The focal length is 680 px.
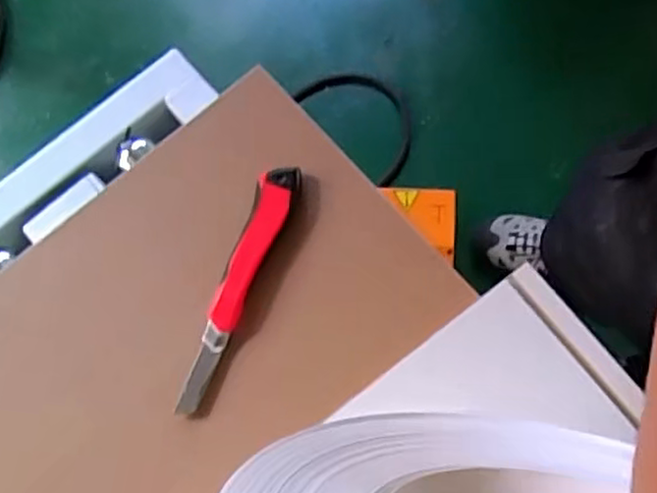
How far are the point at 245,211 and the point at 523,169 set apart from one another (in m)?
1.002

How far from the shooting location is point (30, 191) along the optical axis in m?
0.640

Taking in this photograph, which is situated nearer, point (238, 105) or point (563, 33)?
point (238, 105)

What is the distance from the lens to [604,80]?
140.1 centimetres

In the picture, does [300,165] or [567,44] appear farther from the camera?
[567,44]

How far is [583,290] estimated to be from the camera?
29.36 inches

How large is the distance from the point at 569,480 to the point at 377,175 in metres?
1.056

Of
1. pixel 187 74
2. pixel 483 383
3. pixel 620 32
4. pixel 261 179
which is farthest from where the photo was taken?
pixel 620 32

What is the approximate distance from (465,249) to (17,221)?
2.851 feet

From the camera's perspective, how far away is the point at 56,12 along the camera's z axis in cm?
156.6

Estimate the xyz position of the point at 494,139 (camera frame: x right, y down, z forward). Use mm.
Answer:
(353, -226, 1439)

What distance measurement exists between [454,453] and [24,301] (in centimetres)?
37.9

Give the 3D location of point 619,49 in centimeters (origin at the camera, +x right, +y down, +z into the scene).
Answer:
(59.7, -40.4, 138.9)

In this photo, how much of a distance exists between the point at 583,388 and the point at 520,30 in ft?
3.590

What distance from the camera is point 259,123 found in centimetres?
58.5

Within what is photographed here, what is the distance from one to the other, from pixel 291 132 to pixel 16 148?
1119 mm

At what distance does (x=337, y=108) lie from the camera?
4.715 feet

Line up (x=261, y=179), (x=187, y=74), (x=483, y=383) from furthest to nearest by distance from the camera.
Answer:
1. (x=187, y=74)
2. (x=261, y=179)
3. (x=483, y=383)

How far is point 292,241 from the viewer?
589mm

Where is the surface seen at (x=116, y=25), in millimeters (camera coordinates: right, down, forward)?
(-504, -526, 1617)

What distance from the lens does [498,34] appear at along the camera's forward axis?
1427 mm

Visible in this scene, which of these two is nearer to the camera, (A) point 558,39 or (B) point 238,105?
(B) point 238,105

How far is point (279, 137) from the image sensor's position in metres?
0.586
